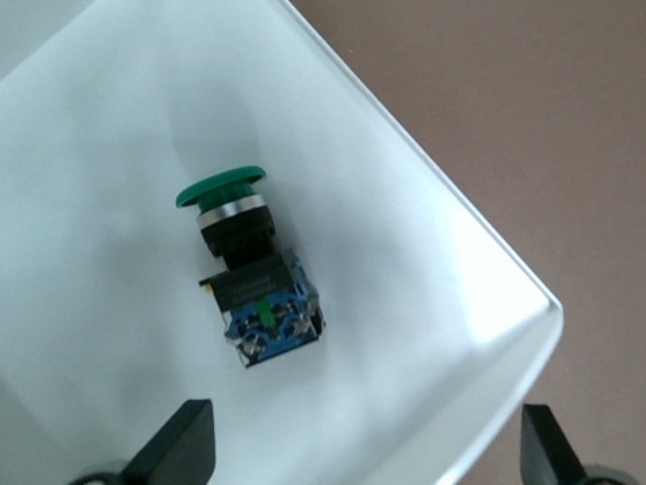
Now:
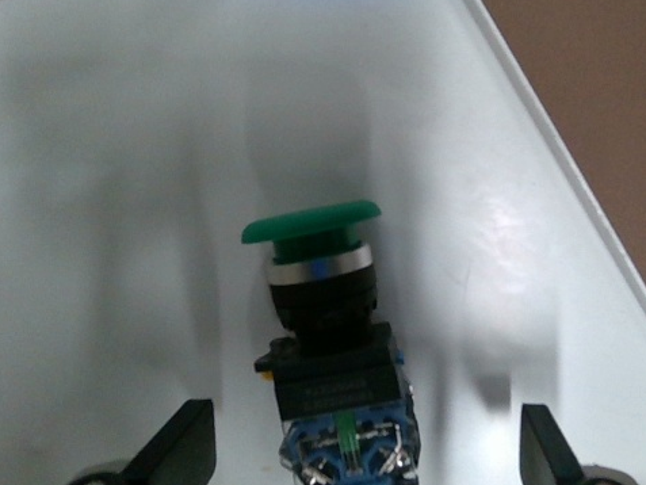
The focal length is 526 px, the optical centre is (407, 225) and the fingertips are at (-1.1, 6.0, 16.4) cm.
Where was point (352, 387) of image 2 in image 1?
[262, 282]
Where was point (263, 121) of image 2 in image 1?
[182, 129]
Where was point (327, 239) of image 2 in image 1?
[230, 193]
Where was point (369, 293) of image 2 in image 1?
[265, 222]
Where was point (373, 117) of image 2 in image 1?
[254, 113]
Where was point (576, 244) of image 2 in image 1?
[409, 171]
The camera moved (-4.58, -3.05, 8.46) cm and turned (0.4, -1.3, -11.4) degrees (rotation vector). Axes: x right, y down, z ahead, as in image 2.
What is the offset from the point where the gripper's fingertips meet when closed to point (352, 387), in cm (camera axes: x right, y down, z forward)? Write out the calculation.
In image 1: (262, 282)
Lens distortion: small
Without the rotation = (262, 282) rotated by (-0.4, 1.3, 11.4) degrees = (266, 257)
Shift in y = 257 - 387 = -130 px
Pixels from centre = 257 - 225 = 32 px
Depth = (focal length · move down - pixels from centre · move ahead) / shift = (526 · (-3.05) - 32 · 8.46) / (-130) = (-1604.3 - 270.72) / (-130) = -1875.02 / (-130) = 14.4 cm
Right of the camera = (x - centre x) · depth / focal length = (352 - 407) · 14.4 / 526 = -1.5 cm
Down from the camera = (y - centre y) · depth / focal length = (387 - 225) · 14.4 / 526 = 4.4 cm
Offset = (right, down, depth) - fingertips = (-1.5, 4.4, 14.4) - (-1.1, 6.0, 16.4) = (-0.4, -1.6, -2.0) cm
Is that point where the fingertips would close? maybe
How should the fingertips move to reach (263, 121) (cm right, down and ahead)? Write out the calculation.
In image 1: (182, 129)
Lens distortion: small
Without the rotation = (182, 129) rotated by (-0.4, 1.3, 11.4) degrees = (219, 93)
Shift in x = 219 - 263 = -44 px
Pixels from centre = 219 - 407 = -188 px
Depth = (focal length · move right - pixels from centre · move ahead) / shift = (526 · (-4.58) - (-188) · 8.46) / (-44) = (-2409.08 - (-1590.48)) / (-44) = -818.6 / (-44) = 18.6 cm
Right of the camera = (x - centre x) · depth / focal length = (263 - 407) · 18.6 / 526 = -5.1 cm
Down from the camera = (y - centre y) · depth / focal length = (121 - 225) · 18.6 / 526 = -3.7 cm
Offset = (right, down, depth) - fingertips = (-5.1, -3.7, 18.6) - (-1.1, 6.0, 16.4) = (-4.0, -9.7, 2.2) cm
Is that point where the fingertips would close? no
